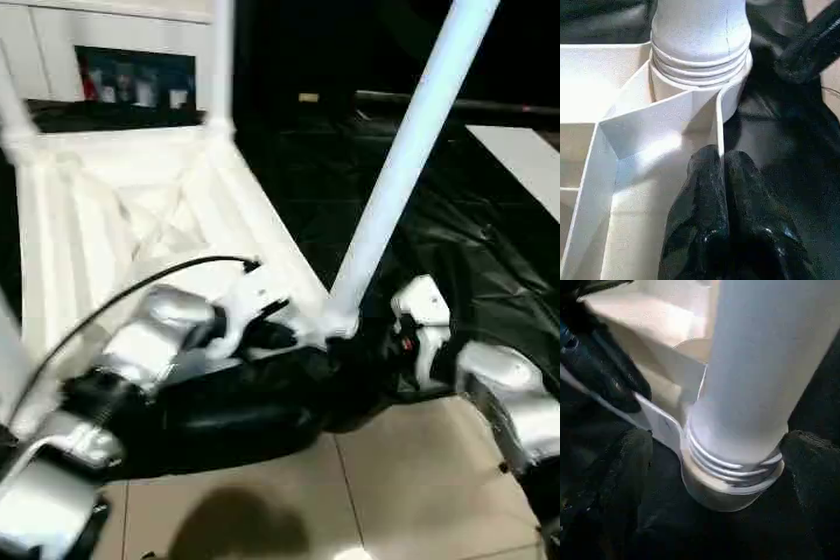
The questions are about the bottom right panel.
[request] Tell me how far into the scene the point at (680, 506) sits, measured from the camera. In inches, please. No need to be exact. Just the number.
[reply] 6
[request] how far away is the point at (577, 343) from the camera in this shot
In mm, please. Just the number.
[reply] 139
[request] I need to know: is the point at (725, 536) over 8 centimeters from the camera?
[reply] Yes
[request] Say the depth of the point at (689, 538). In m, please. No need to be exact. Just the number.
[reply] 0.15
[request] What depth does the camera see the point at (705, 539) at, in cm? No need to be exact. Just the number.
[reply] 15
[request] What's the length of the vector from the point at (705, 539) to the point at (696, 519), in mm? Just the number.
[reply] 14
